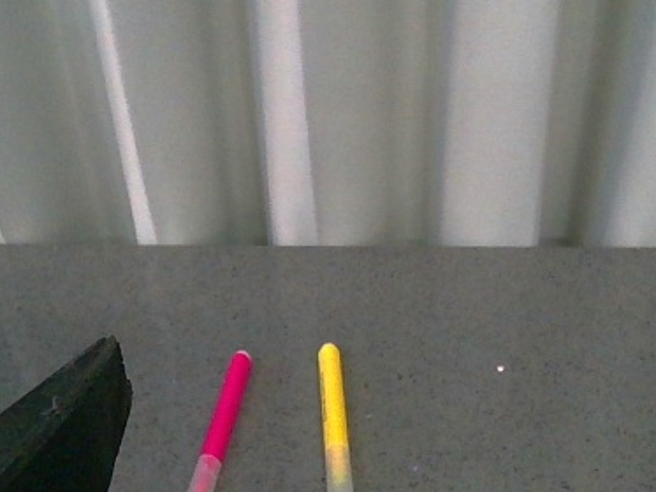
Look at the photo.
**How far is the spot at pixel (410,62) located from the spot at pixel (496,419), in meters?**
My estimate is 0.306 meters.

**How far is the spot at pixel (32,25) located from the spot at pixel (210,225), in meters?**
My estimate is 0.244 meters.

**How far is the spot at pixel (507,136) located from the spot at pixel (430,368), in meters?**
My estimate is 0.213 meters.

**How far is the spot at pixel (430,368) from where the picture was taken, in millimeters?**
Somewhere near 518 millimeters.

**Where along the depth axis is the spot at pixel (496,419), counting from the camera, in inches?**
Depth: 18.7 inches.

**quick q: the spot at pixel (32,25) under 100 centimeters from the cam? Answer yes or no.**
yes

